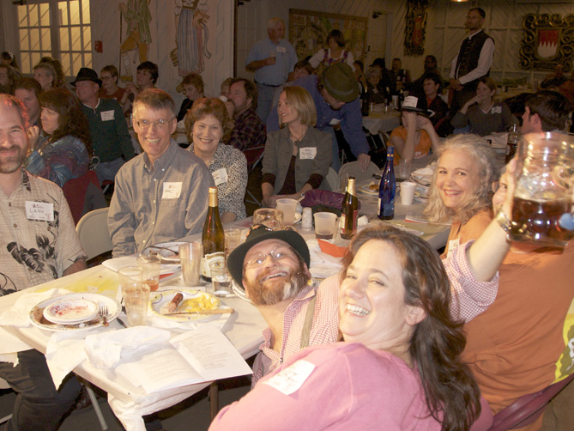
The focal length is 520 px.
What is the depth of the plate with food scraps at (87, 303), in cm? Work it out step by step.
Edges: (29, 313), (121, 310)
Real size ≈ 30.5 cm
Size in the image = √((121 − 29)² + (313 − 310)²) = 92 px
Depth = focal length × real size ÷ size in the image = 520 × 30.5 ÷ 92 = 172.4 cm
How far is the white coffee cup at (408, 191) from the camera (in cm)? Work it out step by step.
Edges: (409, 180), (403, 205)
Real size ≈ 15.6 cm
Size in the image = √((409 − 403)² + (205 − 180)²) = 26 px
Depth = focal length × real size ÷ size in the image = 520 × 15.6 ÷ 26 = 312.0 cm
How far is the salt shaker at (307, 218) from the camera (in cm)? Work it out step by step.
Edges: (307, 207), (306, 230)
Real size ≈ 12.2 cm
Size in the image = √((307 − 306)² + (230 − 207)²) = 23 px
Depth = focal length × real size ÷ size in the image = 520 × 12.2 ÷ 23 = 275.8 cm
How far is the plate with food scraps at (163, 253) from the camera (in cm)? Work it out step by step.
Edges: (142, 252), (188, 242)
Real size ≈ 20.6 cm
Size in the image = √((188 − 142)² + (252 − 242)²) = 47 px
Depth = focal length × real size ÷ size in the image = 520 × 20.6 ÷ 47 = 227.9 cm
